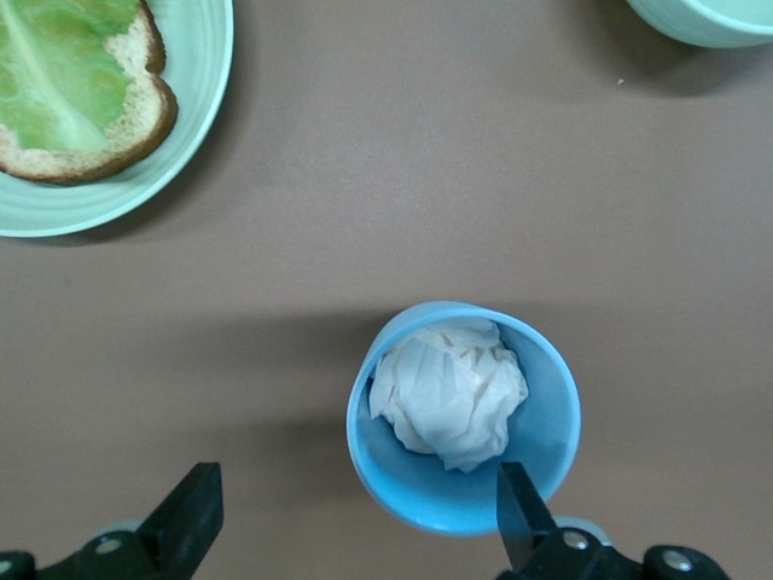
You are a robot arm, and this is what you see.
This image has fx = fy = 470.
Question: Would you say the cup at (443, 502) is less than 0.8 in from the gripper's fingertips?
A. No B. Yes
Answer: A.

